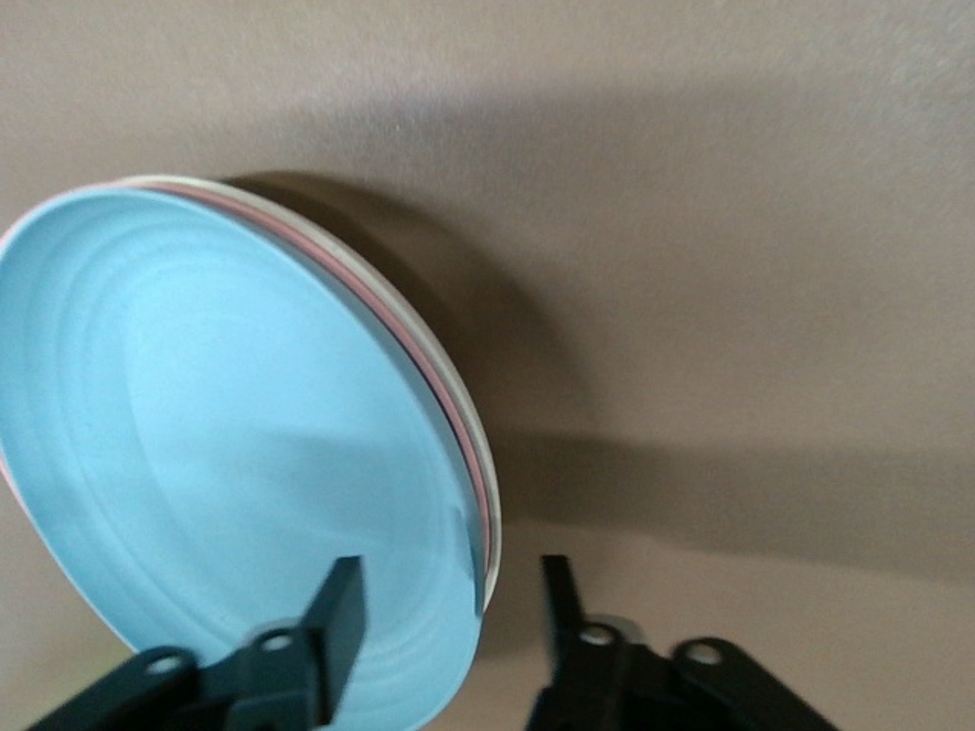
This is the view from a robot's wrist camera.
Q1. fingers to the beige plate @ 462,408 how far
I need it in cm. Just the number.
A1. 5.0

